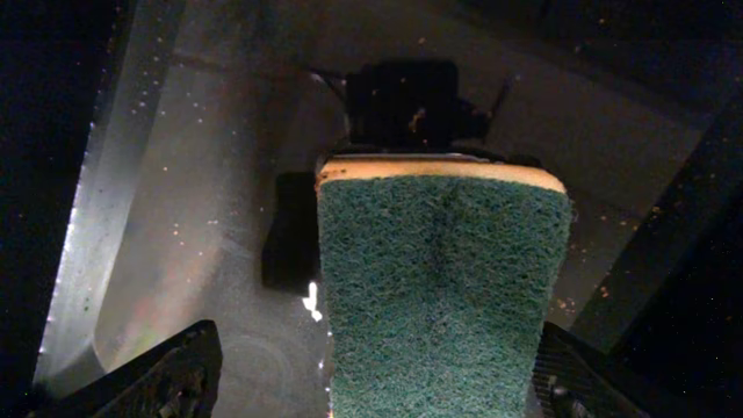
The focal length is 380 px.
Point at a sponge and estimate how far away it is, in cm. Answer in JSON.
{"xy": [442, 244], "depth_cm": 7.7}
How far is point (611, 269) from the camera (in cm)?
11.1
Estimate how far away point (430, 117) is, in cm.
10.1
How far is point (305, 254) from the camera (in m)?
0.11
